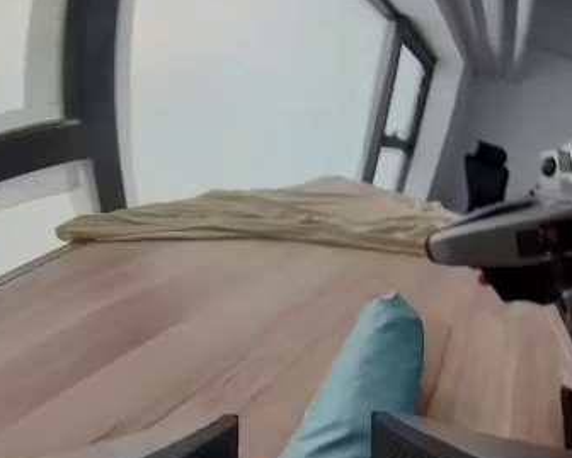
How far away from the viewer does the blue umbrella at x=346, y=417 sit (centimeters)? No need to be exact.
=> 11 cm.
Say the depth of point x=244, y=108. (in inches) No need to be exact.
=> 40 in.
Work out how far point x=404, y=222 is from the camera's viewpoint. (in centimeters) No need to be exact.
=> 55 cm.
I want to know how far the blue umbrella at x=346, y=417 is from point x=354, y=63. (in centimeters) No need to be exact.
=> 175 cm.
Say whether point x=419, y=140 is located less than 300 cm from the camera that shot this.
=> Yes.
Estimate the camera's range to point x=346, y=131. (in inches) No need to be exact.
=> 64 in.
